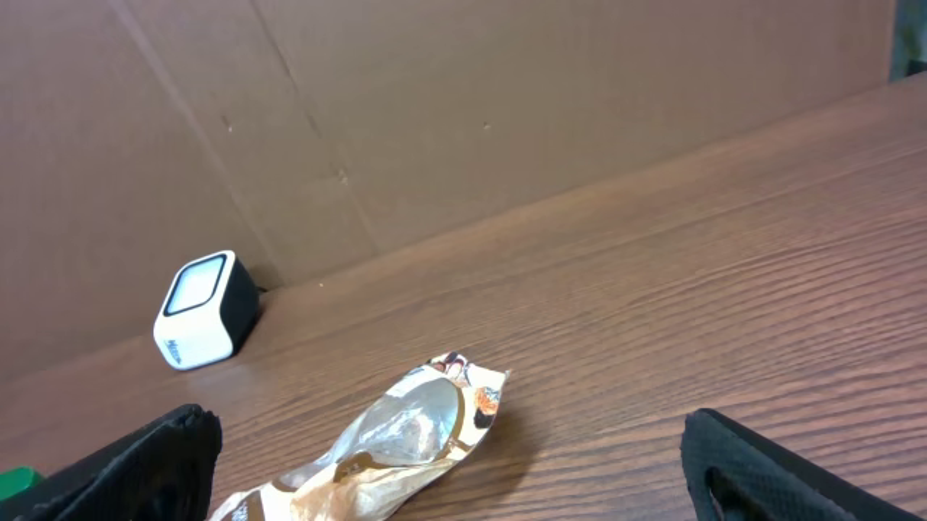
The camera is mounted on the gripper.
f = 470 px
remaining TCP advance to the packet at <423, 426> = 0.137 m
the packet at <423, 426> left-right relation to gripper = left
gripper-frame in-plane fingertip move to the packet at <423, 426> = left by 0.022 m and down by 0.132 m
